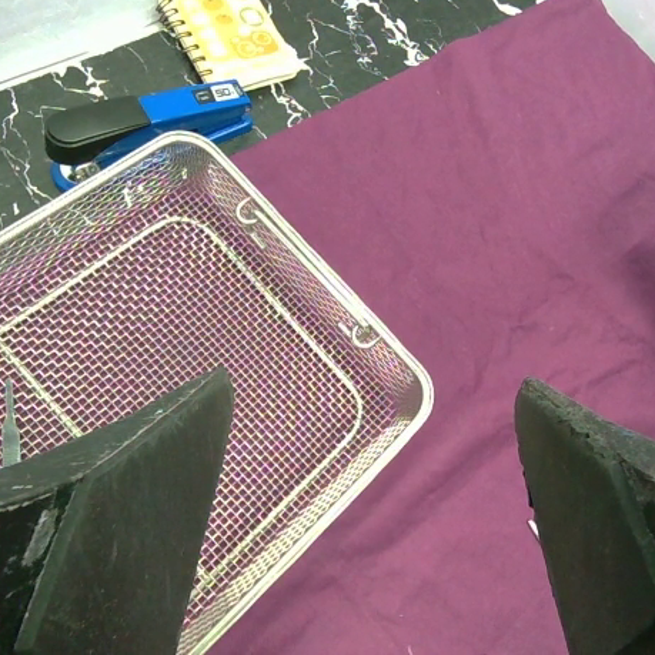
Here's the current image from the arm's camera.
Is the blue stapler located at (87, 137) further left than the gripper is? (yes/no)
yes

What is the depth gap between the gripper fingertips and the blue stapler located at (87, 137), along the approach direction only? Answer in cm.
23.4 cm

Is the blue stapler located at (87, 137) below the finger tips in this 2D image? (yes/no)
no

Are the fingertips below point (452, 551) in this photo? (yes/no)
no

